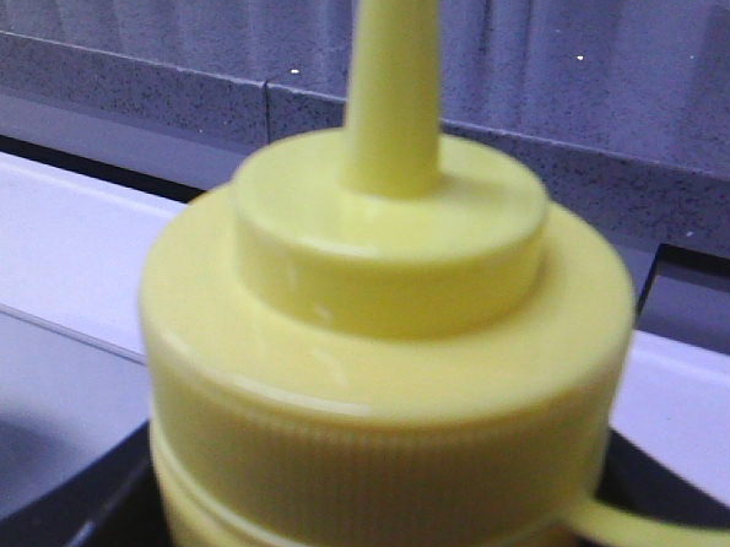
Given 5.9 inches, is the point at [588, 134] nearer the camera than that? Format: JSON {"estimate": false}
Given 3.9 inches, is the point at [594, 335] nearer the camera than that? Format: JSON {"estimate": true}
Given 4.4 inches, is the point at [376, 223] nearer the camera than that? Format: JSON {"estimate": true}
Given 7.9 inches, is the point at [663, 377] nearer the camera than that? Format: JSON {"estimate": false}
Given 19 inches, is the point at [719, 221] nearer the camera than that? Format: JSON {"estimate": true}
Given 8 inches, is the point at [298, 97] nearer the camera than that? Format: JSON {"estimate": false}
